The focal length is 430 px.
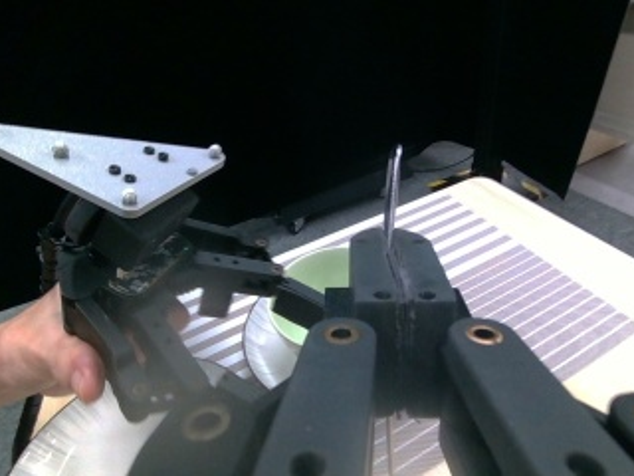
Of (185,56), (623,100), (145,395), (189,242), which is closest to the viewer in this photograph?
(145,395)

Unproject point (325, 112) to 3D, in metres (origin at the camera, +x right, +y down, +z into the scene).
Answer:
(0.034, -0.436, 1.493)

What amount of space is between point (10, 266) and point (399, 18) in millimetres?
1432

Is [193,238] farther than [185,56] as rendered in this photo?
No

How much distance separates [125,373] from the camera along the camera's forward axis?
0.593ft

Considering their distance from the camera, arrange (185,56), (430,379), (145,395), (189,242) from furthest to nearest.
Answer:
(185,56) > (189,242) > (145,395) > (430,379)

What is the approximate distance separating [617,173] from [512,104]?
66.2 centimetres

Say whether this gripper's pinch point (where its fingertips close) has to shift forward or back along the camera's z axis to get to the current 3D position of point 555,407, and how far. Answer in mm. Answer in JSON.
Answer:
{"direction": "back", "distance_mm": 60}

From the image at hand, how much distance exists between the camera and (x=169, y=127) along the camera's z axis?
129.0 cm

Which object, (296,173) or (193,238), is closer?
(193,238)

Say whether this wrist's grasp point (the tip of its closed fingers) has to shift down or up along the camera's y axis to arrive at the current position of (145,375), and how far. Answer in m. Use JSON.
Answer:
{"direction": "down", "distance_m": 0.051}

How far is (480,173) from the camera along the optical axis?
167.9cm

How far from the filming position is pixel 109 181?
0.188m

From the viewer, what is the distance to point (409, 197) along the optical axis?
175.0 centimetres

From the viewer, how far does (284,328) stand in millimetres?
375

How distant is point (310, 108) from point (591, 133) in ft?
3.888

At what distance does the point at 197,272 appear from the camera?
9.23 inches

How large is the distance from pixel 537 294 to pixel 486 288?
5.1 centimetres

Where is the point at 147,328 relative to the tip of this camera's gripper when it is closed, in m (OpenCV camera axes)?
(-0.092, 0.034, 0.086)

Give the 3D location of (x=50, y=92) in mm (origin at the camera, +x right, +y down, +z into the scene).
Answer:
(-667, -367, 1124)

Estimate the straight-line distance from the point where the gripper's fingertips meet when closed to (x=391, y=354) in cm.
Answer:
3.6

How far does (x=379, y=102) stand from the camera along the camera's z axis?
157.3 centimetres

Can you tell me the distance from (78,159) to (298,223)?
1487 millimetres

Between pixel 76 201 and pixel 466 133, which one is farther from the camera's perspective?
pixel 466 133

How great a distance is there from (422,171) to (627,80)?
774mm

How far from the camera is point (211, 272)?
0.235 m

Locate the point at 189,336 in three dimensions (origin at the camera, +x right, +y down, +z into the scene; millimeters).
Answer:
(-131, 102, 456)
